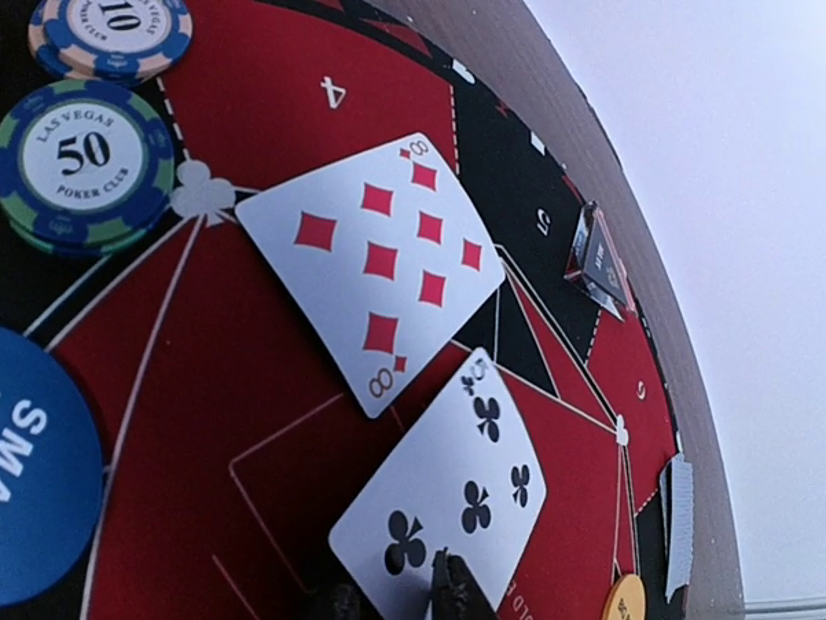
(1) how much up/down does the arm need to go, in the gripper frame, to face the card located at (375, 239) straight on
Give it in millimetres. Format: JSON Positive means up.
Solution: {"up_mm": 57}
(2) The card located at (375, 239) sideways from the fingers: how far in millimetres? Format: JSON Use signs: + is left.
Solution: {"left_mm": 7}
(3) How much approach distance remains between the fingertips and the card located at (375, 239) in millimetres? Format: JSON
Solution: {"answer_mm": 64}
